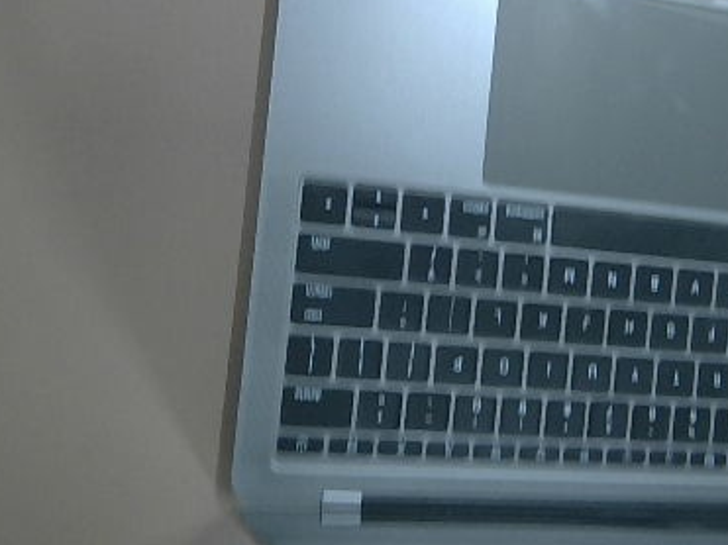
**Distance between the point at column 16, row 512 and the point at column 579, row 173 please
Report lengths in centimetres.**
Best guess: 24.5 centimetres.

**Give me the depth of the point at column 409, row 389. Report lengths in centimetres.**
Close to 35.6 centimetres.

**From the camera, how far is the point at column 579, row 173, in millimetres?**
Around 364 millimetres.

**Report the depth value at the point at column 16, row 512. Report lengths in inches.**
The point at column 16, row 512 sits about 13.2 inches away.

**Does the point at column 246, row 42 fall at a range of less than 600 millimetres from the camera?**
Yes.

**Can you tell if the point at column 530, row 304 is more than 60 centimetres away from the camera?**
No.

